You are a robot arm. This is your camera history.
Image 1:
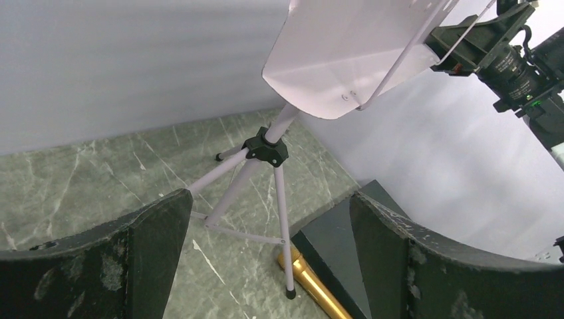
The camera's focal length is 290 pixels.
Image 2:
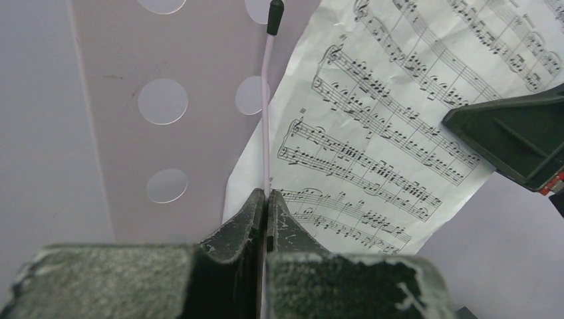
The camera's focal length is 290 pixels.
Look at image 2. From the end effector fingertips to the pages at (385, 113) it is 104 millimetres.
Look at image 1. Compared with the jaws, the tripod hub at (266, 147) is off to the left.
